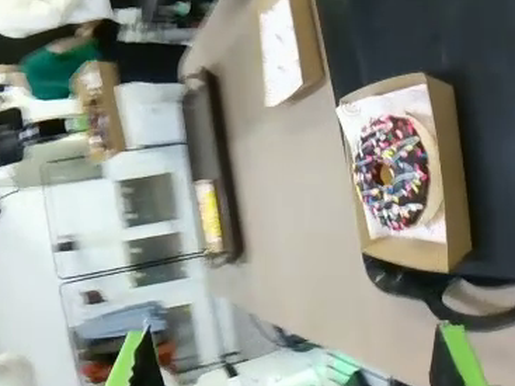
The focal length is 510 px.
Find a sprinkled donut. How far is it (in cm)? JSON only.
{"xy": [392, 178], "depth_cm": 39.3}
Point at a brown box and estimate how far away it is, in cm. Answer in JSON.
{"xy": [93, 83], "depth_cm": 68.1}
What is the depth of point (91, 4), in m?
2.189
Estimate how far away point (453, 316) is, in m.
0.359
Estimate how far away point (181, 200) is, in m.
4.433
